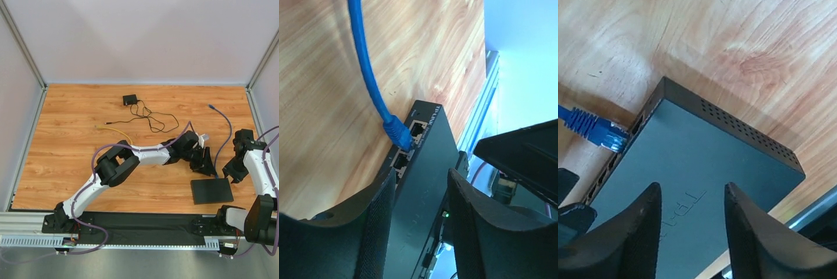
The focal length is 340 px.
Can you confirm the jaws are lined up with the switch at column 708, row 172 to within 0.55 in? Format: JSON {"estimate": false}
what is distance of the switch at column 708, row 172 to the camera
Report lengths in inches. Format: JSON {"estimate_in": 7.6}
